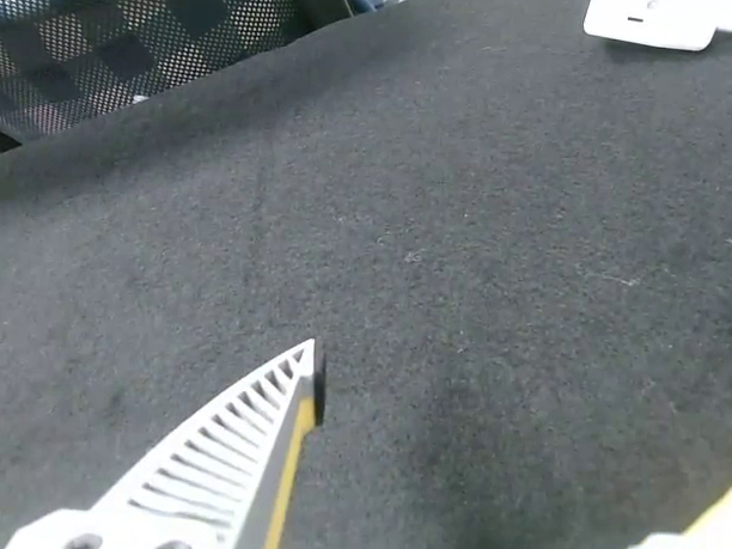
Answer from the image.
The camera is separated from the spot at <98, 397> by 20.5 cm.
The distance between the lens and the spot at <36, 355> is 23.4 cm.
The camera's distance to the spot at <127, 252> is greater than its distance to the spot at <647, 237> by 8.9 cm.
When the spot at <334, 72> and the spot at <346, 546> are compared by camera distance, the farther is the spot at <334, 72>.
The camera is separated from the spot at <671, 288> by 16.1 cm.
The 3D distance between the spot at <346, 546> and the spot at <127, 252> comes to 18.5 cm.
